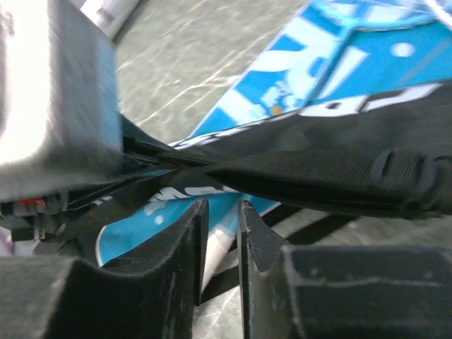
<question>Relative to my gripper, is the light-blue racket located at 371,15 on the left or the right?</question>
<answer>Right.</answer>
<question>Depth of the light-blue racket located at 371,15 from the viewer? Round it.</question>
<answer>13 inches.</answer>
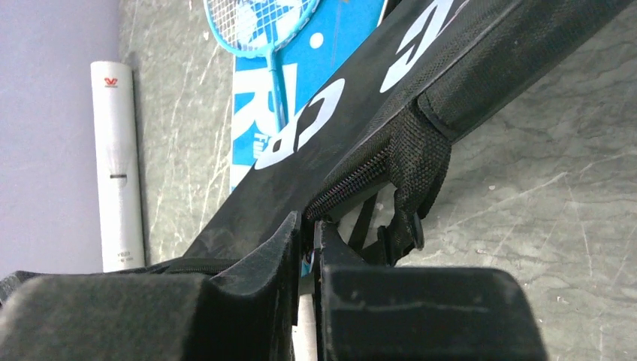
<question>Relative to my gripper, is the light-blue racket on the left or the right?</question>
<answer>Left.</answer>
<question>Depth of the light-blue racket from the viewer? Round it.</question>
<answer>15 inches.</answer>
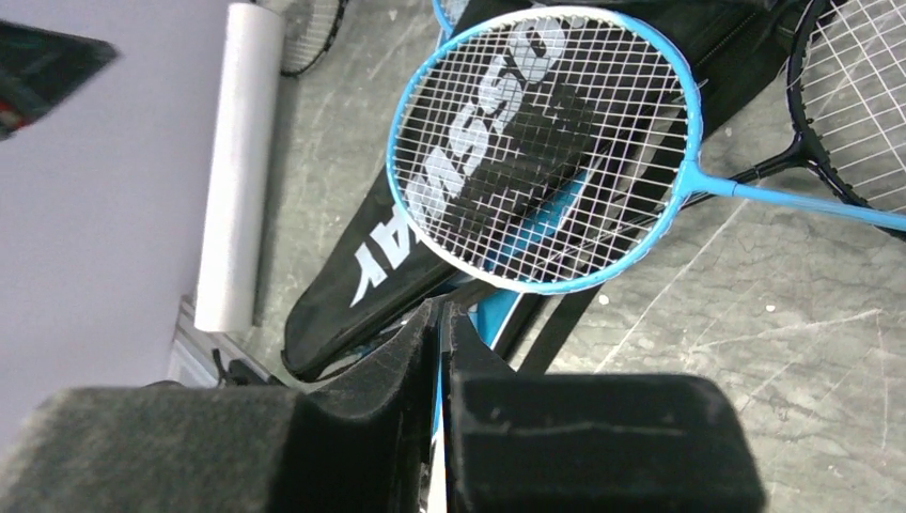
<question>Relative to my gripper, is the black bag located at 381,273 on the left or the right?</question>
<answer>Left.</answer>
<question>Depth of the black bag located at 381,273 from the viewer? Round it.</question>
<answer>16 inches.</answer>
